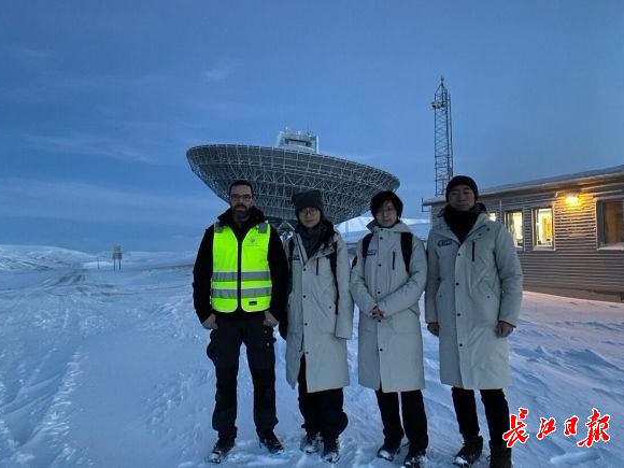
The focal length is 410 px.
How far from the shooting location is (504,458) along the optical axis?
9.16 ft

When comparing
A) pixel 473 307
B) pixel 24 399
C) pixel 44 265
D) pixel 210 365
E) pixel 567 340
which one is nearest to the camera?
pixel 473 307

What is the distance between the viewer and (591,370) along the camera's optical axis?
5.16 meters

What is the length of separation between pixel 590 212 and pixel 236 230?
12904 mm

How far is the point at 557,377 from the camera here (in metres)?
4.77

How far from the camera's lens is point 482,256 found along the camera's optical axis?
9.53ft

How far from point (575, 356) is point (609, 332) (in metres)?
2.44

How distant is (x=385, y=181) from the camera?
22971 mm

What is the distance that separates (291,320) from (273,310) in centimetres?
16

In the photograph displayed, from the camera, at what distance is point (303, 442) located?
3.20 m

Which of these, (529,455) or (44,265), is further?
(44,265)

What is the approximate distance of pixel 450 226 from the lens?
3096 millimetres

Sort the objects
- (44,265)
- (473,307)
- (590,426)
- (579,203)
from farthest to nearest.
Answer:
(44,265) → (579,203) → (590,426) → (473,307)

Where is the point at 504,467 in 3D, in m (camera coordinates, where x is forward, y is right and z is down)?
(2.78, 1.28, 1.56)

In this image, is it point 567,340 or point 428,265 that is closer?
point 428,265

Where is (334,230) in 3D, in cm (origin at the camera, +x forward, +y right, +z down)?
(335, 18, -3)

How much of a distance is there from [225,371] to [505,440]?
2.03 m

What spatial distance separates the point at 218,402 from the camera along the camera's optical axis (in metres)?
3.18

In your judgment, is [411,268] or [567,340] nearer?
[411,268]

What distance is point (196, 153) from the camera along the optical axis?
21.1m

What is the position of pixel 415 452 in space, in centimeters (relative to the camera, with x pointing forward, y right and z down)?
(293, 73, 154)

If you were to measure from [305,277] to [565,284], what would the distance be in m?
12.9

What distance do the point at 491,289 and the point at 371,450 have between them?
4.92 ft
